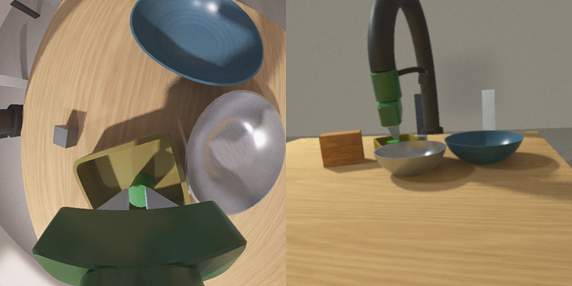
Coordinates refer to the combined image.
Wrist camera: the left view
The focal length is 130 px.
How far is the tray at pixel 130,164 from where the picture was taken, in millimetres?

Looks like 207 millimetres.

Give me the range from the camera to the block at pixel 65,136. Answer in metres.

About 0.187 metres.

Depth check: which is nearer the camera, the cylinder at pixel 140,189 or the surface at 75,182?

Closer: the cylinder at pixel 140,189

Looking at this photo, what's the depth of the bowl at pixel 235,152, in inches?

Roughly 7.0 inches.

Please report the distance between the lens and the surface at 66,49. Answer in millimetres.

Looks like 196 millimetres.

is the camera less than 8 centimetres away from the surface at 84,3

No

